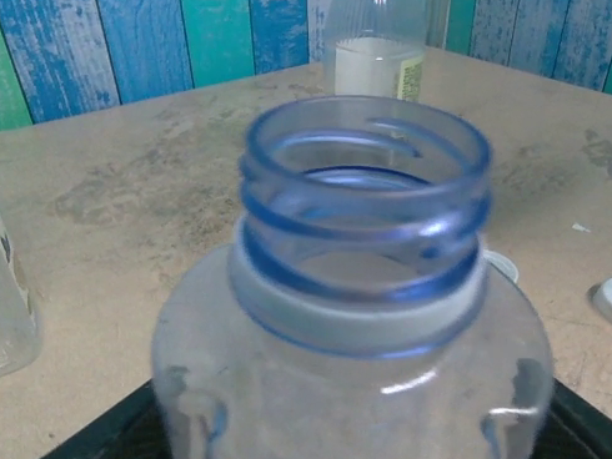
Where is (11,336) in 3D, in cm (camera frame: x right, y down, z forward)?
(-14.5, 5.3, 25.3)

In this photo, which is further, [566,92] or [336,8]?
[566,92]

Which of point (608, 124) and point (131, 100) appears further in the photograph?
point (131, 100)

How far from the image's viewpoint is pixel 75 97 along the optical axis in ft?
1.842

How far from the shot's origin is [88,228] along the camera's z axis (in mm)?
367

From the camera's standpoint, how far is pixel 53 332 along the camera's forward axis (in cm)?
28.2

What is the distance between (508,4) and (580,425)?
82.8 cm

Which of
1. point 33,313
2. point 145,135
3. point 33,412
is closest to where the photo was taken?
point 33,412

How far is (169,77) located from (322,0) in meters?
0.260

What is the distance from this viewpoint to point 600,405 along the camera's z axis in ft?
0.749

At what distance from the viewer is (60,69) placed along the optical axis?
540 mm

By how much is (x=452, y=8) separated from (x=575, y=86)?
11.59 inches

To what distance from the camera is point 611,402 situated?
0.754 ft

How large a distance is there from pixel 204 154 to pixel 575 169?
0.348m

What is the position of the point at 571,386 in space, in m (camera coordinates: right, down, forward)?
(0.135, 0.080, 0.239)

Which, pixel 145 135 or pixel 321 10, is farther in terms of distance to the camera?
pixel 321 10

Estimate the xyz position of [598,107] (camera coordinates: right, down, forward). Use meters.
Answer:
(0.362, -0.150, 0.568)

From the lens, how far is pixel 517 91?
61.8cm

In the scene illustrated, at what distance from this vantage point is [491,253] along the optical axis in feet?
1.061

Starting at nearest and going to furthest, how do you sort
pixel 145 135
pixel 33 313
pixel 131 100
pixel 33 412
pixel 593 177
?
pixel 33 412, pixel 33 313, pixel 593 177, pixel 145 135, pixel 131 100

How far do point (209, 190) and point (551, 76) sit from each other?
0.596 m

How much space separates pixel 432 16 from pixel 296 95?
0.390 metres

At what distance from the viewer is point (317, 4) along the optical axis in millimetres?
704
